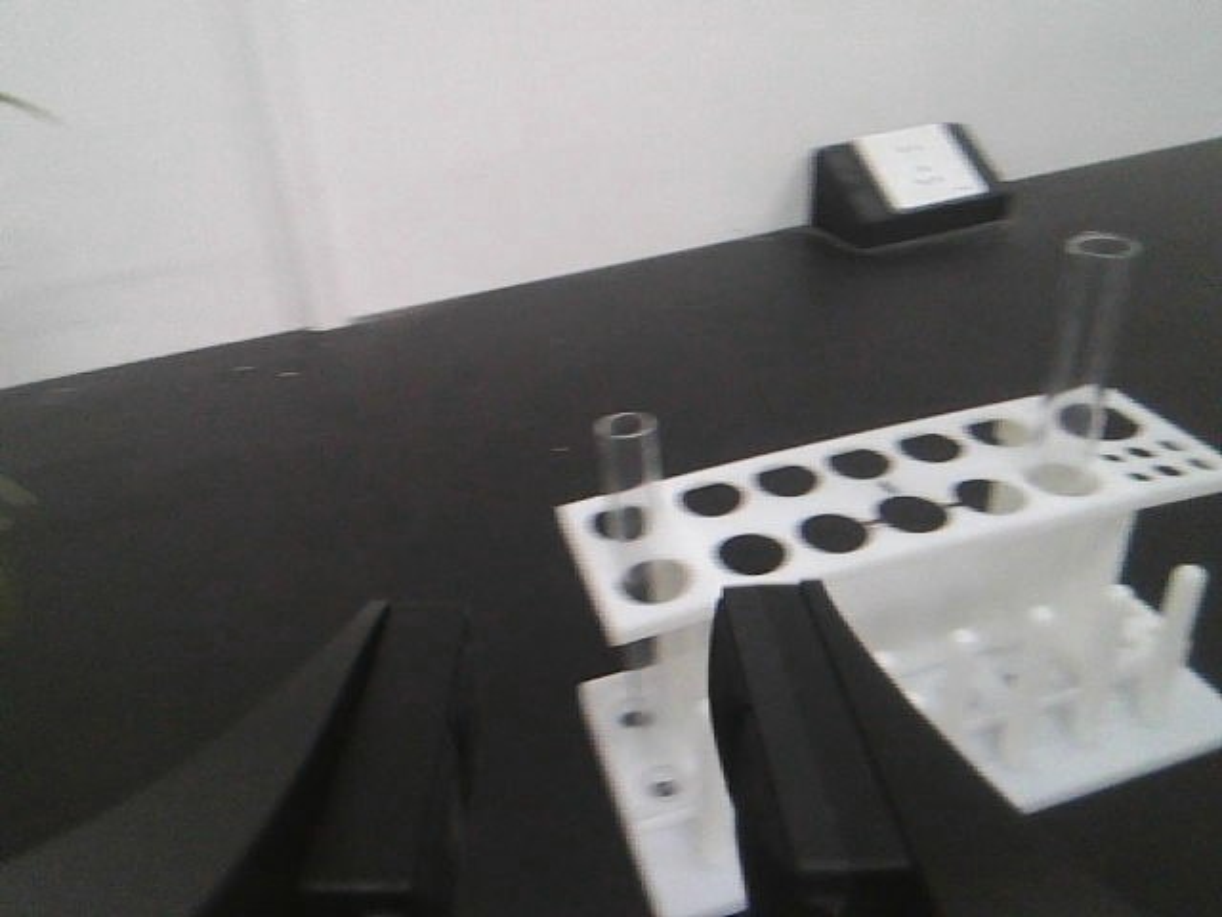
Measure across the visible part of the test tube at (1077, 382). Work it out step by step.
Real size ≈ 8.8 cm
Opposite edges: (1057, 491), (1105, 233)
Size in pixels = √((1105 - 1057)² + (491 - 233)²) = 262 px
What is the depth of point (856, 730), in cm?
9.0
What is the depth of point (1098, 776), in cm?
32.4
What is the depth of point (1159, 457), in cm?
33.4
